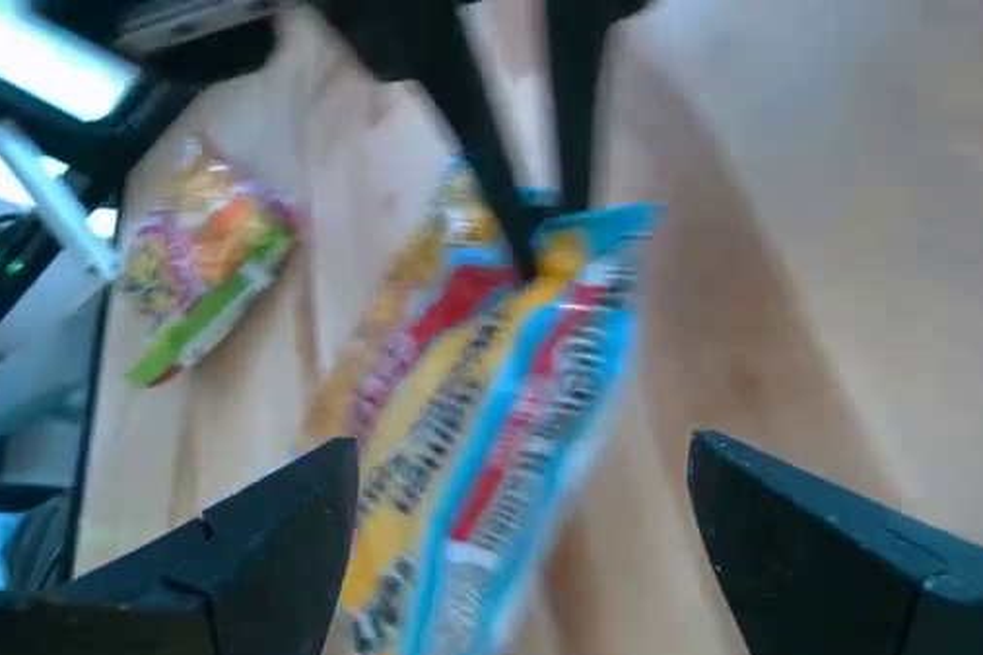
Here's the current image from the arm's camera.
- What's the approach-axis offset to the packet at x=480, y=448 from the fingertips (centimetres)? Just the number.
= 2.7
